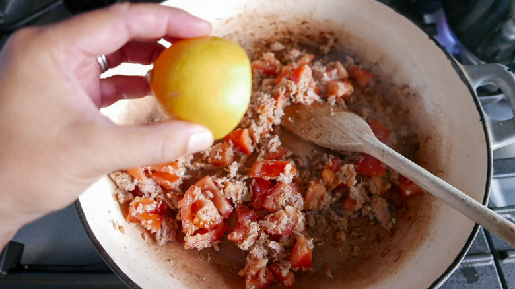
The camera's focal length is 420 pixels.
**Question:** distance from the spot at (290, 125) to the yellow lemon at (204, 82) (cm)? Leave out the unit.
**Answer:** 12.9

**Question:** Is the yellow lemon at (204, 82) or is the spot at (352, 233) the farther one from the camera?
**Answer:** spot at (352, 233)

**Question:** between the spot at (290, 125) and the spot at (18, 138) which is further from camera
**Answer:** spot at (290, 125)

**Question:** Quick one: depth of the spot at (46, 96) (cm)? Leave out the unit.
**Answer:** 21.0

